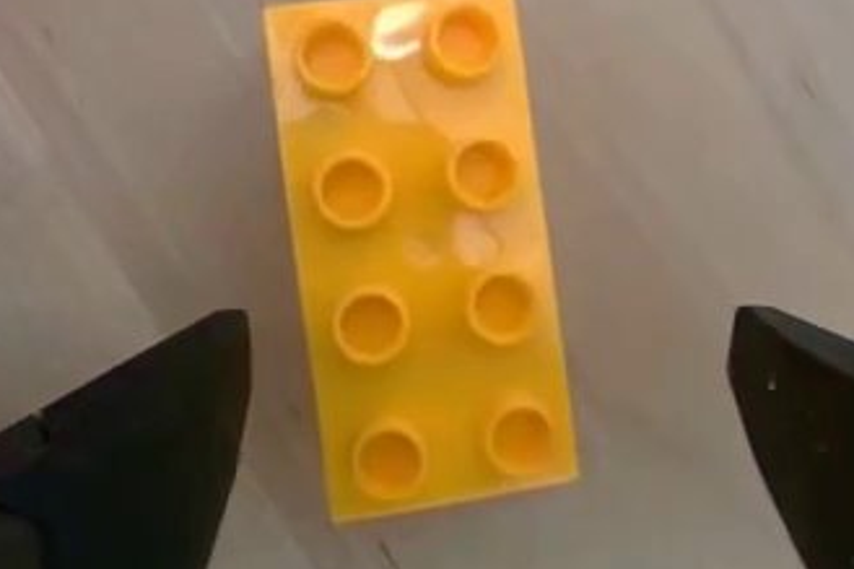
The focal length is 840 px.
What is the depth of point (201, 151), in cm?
11.9
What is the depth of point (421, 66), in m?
0.103
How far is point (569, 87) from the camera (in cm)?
12.6
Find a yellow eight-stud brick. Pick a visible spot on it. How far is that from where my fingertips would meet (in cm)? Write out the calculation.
Where the fingertips would meet: pixel (487, 341), depth ≈ 10.9 cm
Yellow eight-stud brick: pixel (416, 245), depth ≈ 10.3 cm
Ahead = object depth - fingertip depth = 10.3 - 10.9 = -0.6 cm
Right of the fingertips ≈ -0.9 cm
Down from the fingertips ≈ -1.3 cm
Distance = √(ahead² + right² + down²) = √((-0.6)² + (-0.9)² + (-1.3)²) = 1.7 cm
